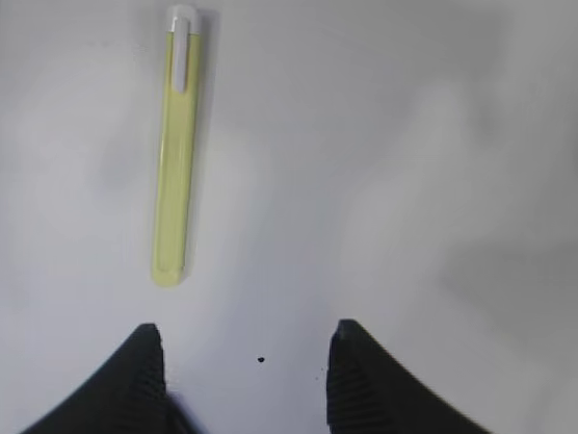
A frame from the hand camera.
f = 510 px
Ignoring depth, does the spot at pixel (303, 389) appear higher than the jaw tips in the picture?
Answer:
no
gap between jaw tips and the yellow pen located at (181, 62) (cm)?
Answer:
15.4cm
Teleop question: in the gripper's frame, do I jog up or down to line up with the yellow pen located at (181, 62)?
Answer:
up
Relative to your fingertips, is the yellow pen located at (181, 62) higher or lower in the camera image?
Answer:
higher
